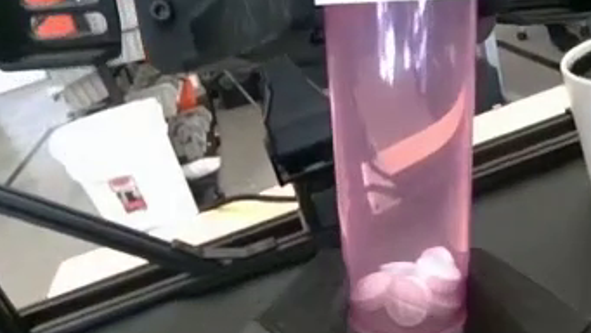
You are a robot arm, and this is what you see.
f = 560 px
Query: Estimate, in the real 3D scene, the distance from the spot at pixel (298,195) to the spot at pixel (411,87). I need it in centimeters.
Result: 52.5
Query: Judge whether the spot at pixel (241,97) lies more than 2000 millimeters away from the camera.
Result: yes
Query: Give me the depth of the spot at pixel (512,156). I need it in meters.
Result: 0.618
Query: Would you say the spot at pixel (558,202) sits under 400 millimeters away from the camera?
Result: no
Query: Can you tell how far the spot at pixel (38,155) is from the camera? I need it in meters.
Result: 3.915
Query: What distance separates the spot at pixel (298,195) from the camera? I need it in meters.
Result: 0.611
